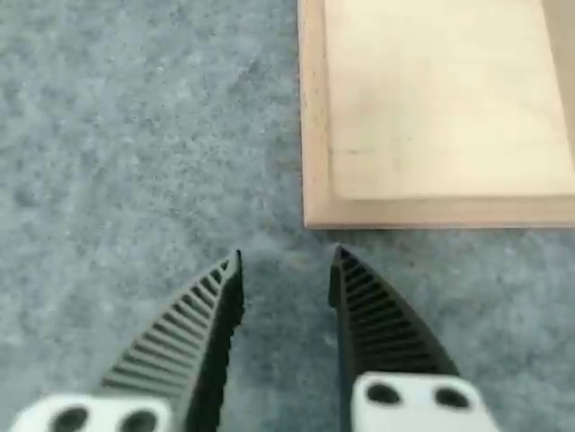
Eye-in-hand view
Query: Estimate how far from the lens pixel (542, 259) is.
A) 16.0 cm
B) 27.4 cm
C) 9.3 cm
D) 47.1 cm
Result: A) 16.0 cm
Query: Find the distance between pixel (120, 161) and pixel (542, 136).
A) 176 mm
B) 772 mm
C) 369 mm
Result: A) 176 mm
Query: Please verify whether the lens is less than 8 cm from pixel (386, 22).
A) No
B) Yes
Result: A) No
